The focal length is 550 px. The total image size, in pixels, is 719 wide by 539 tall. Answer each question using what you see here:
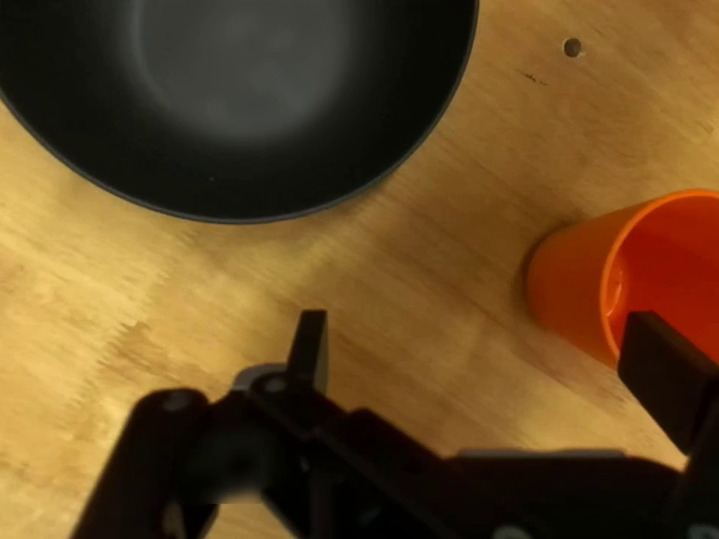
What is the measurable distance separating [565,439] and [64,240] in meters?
0.26

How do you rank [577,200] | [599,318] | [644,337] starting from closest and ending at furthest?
1. [644,337]
2. [599,318]
3. [577,200]

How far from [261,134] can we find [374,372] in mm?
122

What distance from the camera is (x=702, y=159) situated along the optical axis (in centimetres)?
28.5

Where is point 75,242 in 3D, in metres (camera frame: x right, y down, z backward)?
(-0.123, -0.012, -0.243)

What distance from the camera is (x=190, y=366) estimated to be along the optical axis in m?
0.25

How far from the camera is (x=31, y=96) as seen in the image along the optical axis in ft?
0.61

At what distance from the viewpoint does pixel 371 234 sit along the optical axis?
0.26 m

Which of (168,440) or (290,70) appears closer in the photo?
(168,440)

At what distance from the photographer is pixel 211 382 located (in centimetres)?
25.4

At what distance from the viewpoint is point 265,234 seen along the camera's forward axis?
254mm

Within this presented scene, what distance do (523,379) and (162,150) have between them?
20.1 centimetres

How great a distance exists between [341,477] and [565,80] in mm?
247

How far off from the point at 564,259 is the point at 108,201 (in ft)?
0.65

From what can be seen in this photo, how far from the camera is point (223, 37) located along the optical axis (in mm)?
242

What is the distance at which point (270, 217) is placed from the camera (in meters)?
0.19

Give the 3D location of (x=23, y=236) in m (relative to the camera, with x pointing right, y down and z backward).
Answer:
(-0.144, -0.014, -0.240)

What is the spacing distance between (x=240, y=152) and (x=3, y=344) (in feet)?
0.43

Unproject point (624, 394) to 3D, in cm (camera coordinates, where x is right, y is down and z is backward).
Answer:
(13.9, 6.6, -28.5)

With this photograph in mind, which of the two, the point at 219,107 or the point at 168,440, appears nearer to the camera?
the point at 168,440

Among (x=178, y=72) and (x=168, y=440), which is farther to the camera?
(x=178, y=72)

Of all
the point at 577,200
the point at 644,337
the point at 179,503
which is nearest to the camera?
the point at 179,503

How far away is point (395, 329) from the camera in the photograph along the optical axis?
265mm
